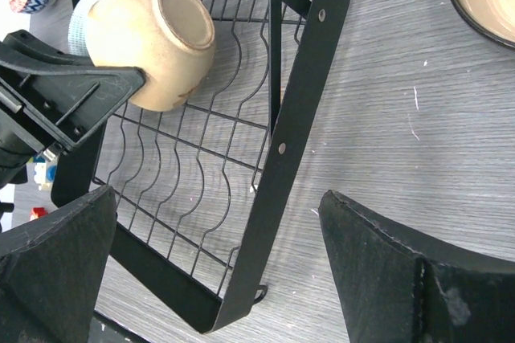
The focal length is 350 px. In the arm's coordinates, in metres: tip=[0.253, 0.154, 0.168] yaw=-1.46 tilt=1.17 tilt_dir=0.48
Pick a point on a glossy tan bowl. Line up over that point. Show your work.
Glossy tan bowl: pixel (149, 30)
Spot straight below the gripper: (350, 202)
Offset right in the image ~ -0.096 m
Offset up in the image ~ 0.124 m
Image right, in the arm's axes = (cos(yaw), sin(yaw)) = (cos(-1.46), sin(-1.46)) = (0.111, -0.994)
Image up, in the arm's axes = (-sin(yaw), cos(yaw)) = (0.994, 0.111)
Move = offset right * image right + offset up * image up = -0.096 * (0.111, -0.994) + 0.124 * (0.994, 0.111) = (0.113, 0.109) m
Goal = tip + move = (0.253, 0.154) + (0.113, 0.109) = (0.366, 0.263) m
Distance to move = sqrt(0.113**2 + 0.109**2) = 0.157 m
Lined up already (within 0.02 m)? 0.157 >= 0.02, so no
